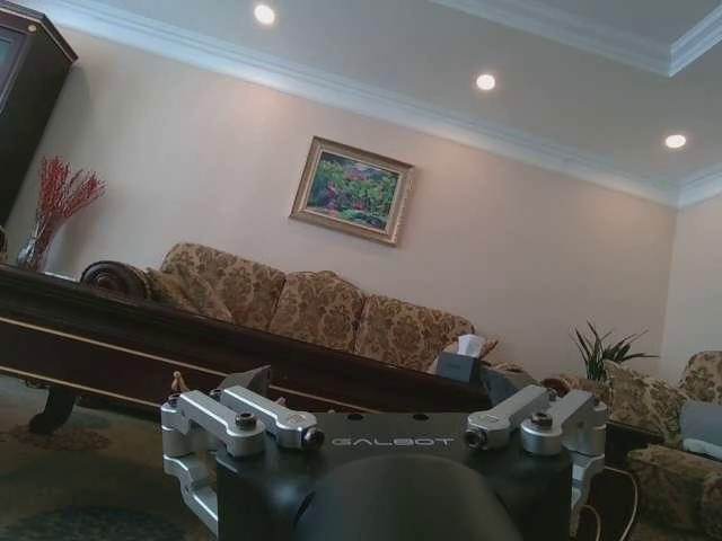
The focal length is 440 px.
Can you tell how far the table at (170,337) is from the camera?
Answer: Somewhere near 88.2 centimetres.
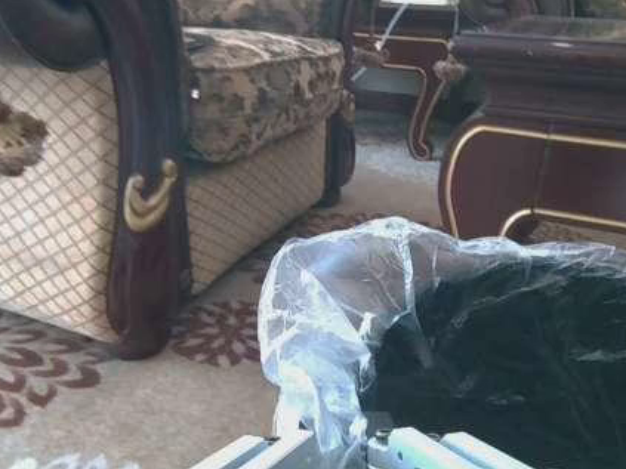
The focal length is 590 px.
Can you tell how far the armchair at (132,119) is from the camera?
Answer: Somewhere near 79.2 centimetres.
